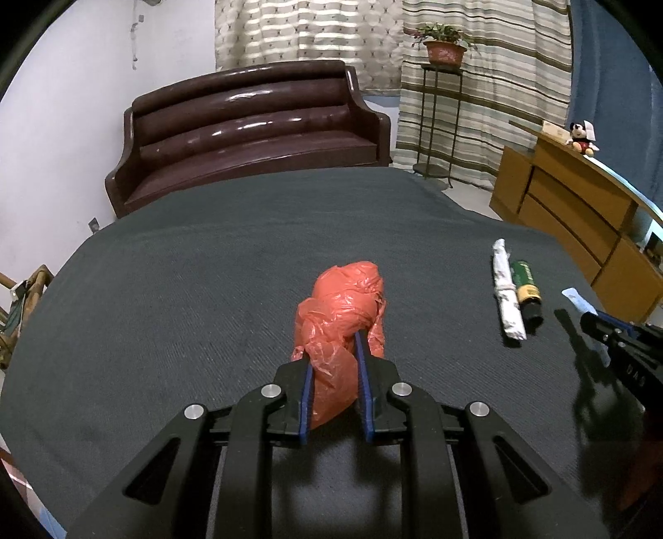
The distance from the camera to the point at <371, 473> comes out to 109 mm.
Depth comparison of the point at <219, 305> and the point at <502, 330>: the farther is the point at <219, 305>.
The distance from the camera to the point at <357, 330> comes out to 116 mm.
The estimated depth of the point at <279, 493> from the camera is 99 mm.
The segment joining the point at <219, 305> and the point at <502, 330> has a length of 235 mm.
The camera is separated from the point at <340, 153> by 1455 mm.
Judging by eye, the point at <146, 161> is 1311 mm from the camera.
